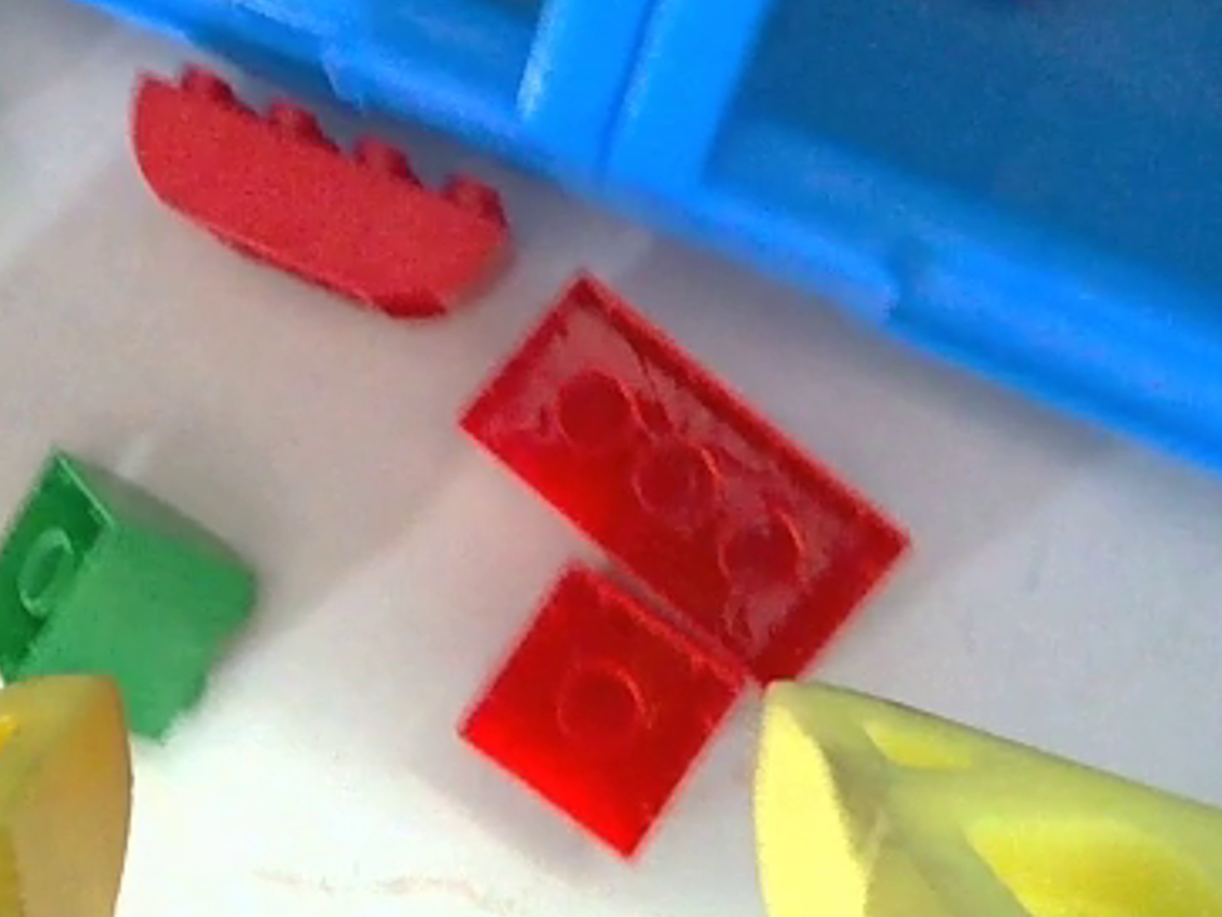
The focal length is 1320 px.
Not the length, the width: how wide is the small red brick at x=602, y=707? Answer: 0.03 m
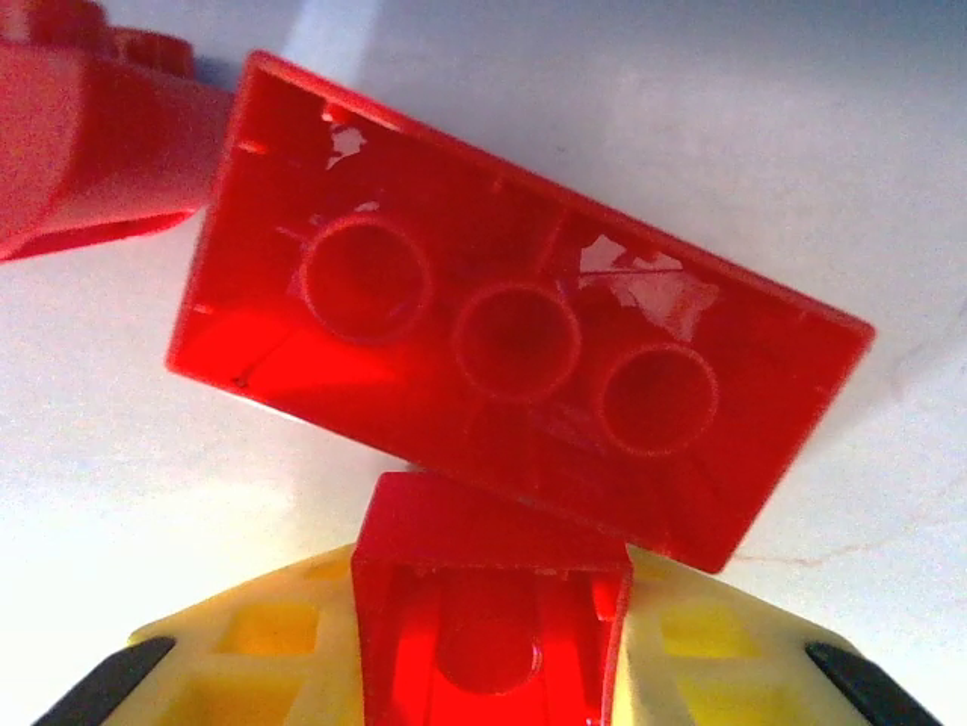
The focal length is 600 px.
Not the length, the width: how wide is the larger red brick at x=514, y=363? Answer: 0.03 m
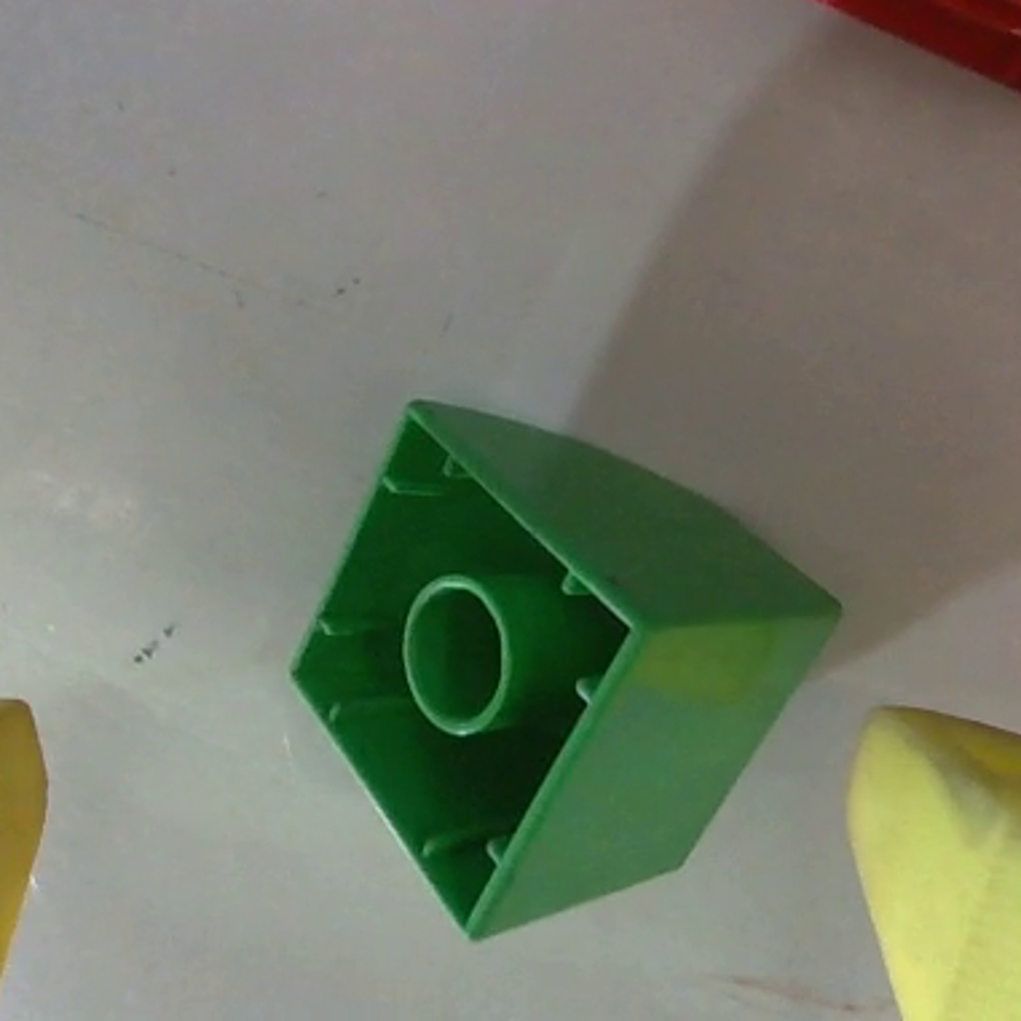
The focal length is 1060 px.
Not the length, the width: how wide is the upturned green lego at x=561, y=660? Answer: 0.04 m
